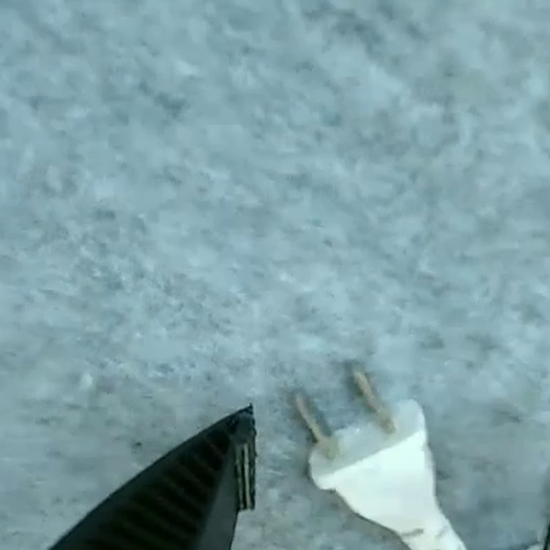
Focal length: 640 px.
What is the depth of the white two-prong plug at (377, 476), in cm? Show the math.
Actual size ≈ 2.1 cm
Endpoints: (333, 490), (432, 459)
Size in the image = √((432 - 333)² + (490 - 459)²) = 104 px
Depth = focal length × actual size / size in the image = 640 × 2.1 / 104 = 12.9 cm
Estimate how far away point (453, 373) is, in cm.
12.3
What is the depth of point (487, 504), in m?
0.14
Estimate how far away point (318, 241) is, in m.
0.11
